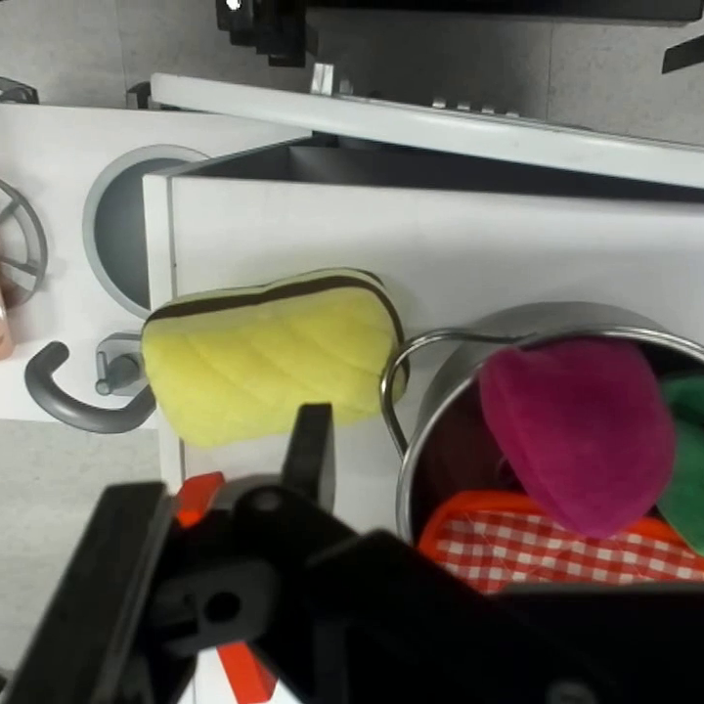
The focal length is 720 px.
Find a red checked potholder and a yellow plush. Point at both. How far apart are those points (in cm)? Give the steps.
Red checked potholder: at (493, 539), depth ≈ 23.2 cm
Yellow plush: at (267, 348), depth ≈ 22.3 cm
Offset in the image plane ≈ 9.4 cm
Depth offset = 23.2 - 22.3 = 0.9 cm
Straight-line distance = √(offset in the image plane² + depth offset²) = √(9.4² + 0.9²) = 9.4 cm
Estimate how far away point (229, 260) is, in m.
0.265
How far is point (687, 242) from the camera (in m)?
0.253
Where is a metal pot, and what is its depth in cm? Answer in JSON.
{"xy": [527, 326], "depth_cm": 22.7}
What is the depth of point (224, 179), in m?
0.258
